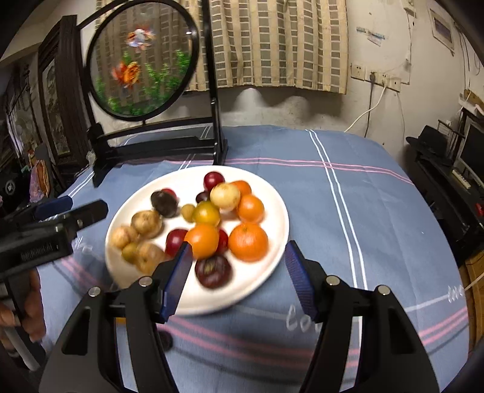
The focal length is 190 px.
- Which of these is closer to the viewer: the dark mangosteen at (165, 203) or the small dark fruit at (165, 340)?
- the small dark fruit
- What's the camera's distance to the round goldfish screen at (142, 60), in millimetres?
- about 264 mm
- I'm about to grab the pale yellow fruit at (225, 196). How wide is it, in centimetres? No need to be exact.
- about 4 cm
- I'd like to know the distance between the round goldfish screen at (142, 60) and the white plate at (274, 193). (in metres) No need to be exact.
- about 0.37 m
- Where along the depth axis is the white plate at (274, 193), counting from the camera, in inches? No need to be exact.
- about 10 in
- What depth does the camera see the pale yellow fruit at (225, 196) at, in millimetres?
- about 229 mm
